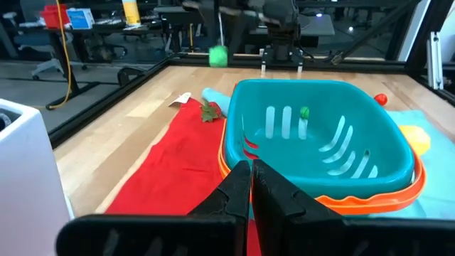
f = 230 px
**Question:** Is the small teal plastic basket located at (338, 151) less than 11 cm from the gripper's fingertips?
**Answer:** Nope

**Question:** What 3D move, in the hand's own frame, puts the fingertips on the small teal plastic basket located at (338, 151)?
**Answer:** Right 14.1 cm, then down 8.1 cm, then forward 19.3 cm

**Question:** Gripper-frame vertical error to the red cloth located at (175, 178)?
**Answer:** Down 10.2 cm

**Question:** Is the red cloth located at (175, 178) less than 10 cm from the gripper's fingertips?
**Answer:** Nope

